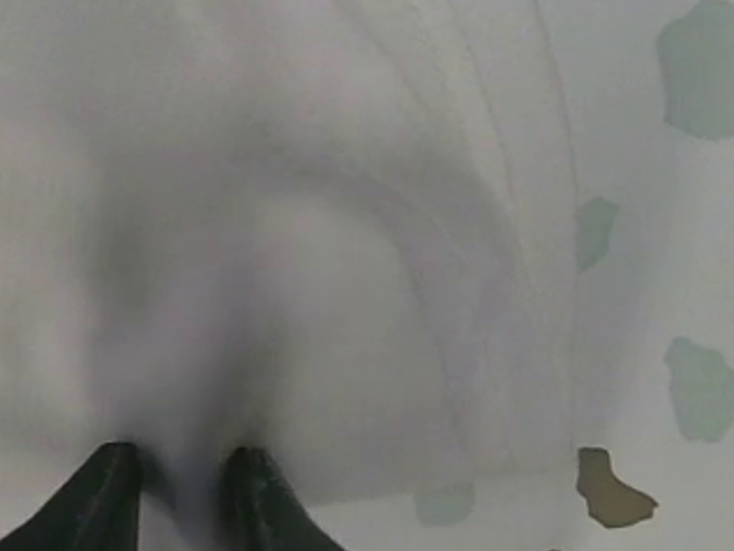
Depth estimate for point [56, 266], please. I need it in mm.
From the viewpoint of this photo, point [56, 266] is 131 mm away.

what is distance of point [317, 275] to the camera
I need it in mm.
The z-distance from the camera to point [317, 275] is 136 mm.

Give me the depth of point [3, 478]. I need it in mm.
The z-distance from the camera to point [3, 478] is 144 mm.

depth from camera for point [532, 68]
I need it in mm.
In camera coordinates, point [532, 68] has a depth of 129 mm.

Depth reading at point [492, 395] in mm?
Point [492, 395] is at a depth of 148 mm.

